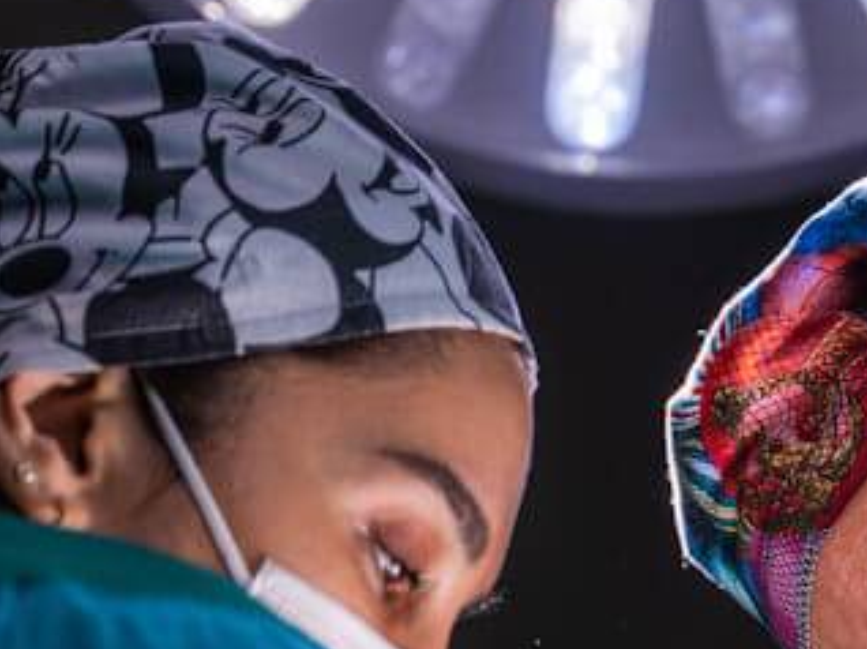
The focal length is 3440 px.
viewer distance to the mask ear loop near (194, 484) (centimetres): 86.9
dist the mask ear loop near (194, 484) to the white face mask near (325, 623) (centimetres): 4.8
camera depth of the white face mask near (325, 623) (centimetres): 87.9
